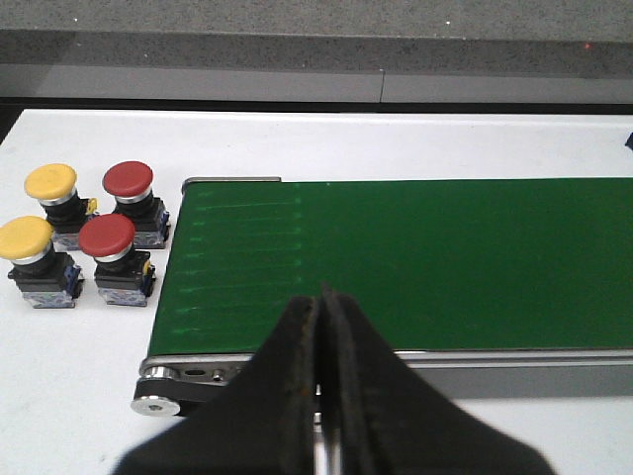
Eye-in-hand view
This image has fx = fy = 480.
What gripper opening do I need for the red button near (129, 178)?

My estimate is 3.7 cm.

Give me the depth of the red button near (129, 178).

Its depth is about 38.2 cm.

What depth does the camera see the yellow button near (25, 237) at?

The depth is 33.9 cm.

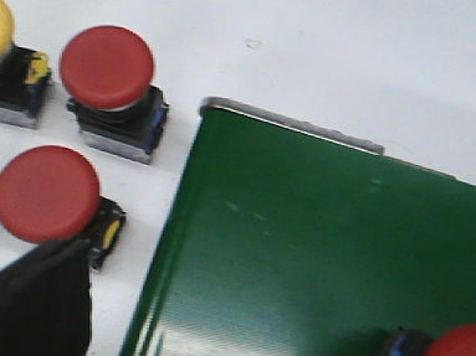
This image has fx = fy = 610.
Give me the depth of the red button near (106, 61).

Its depth is about 25.1 cm.

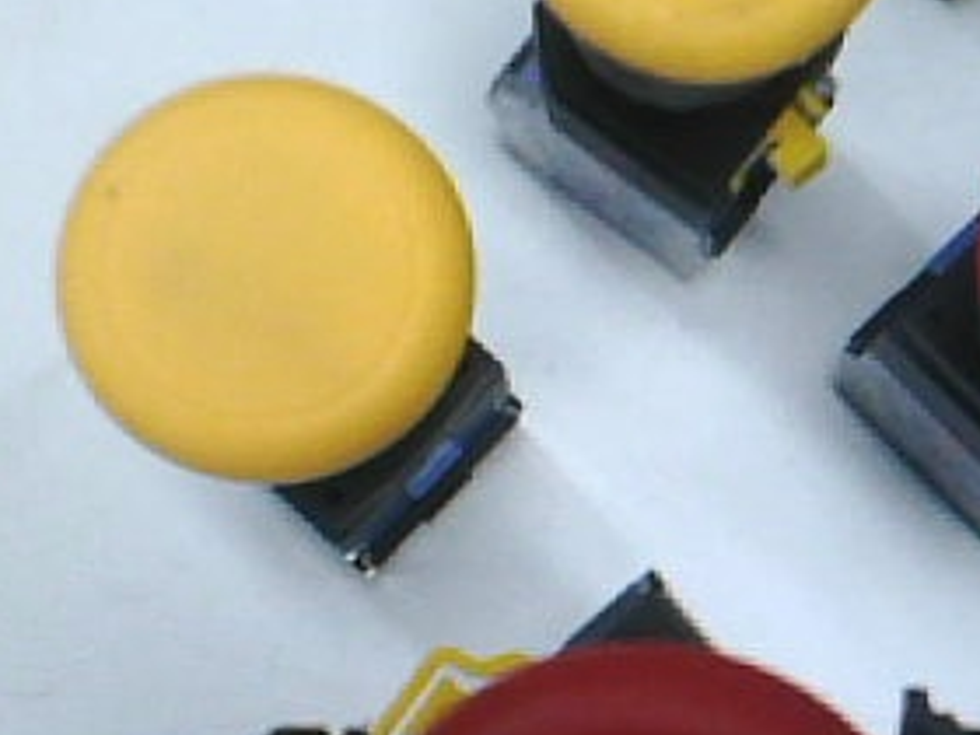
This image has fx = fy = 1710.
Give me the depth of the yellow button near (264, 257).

Its depth is about 15.6 cm.

